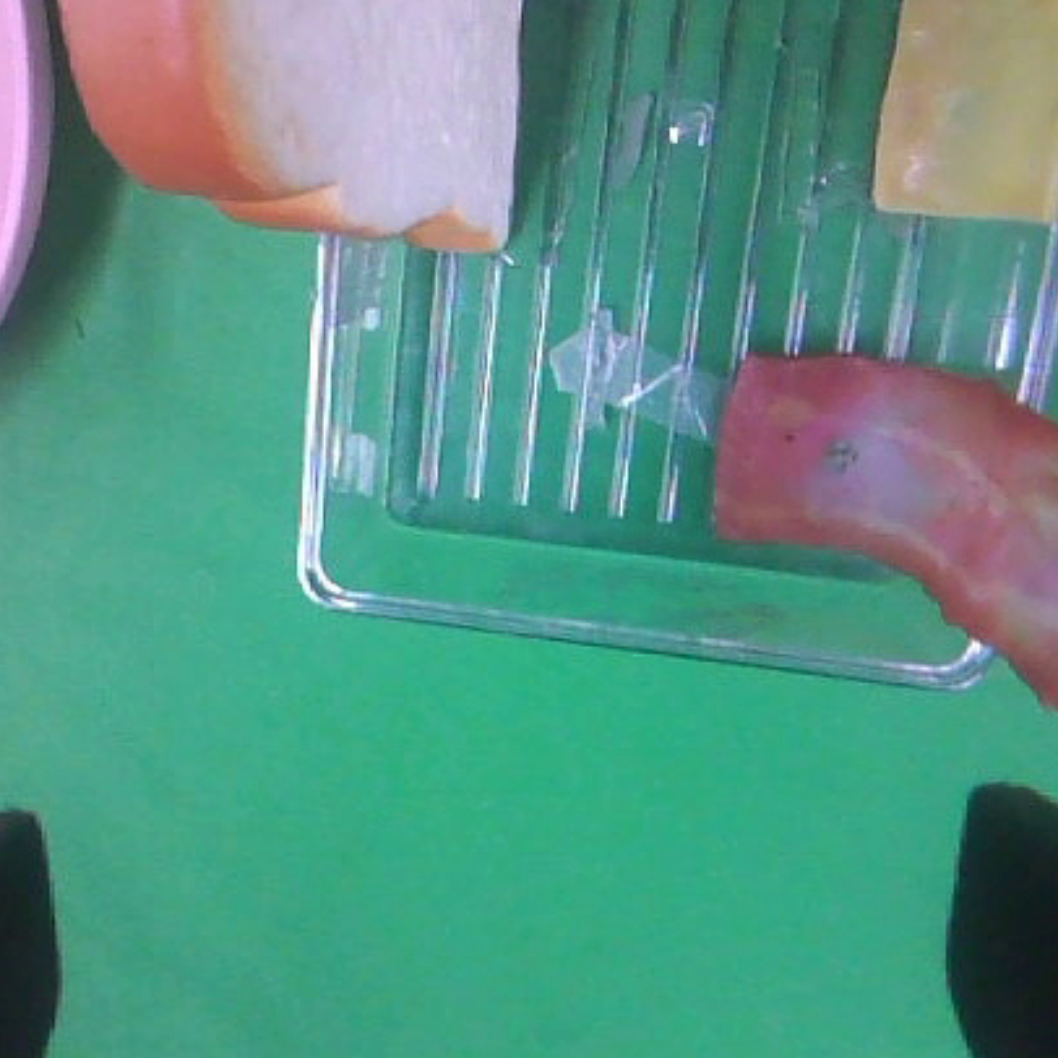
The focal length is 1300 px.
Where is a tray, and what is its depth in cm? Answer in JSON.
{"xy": [514, 407], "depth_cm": 29.4}
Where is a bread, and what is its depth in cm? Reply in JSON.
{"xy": [340, 105], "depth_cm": 18.7}
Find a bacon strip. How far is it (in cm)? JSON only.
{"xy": [1051, 535], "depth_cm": 22.0}
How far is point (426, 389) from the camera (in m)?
0.296
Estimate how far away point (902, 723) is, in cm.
30.3
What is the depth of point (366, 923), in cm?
33.2
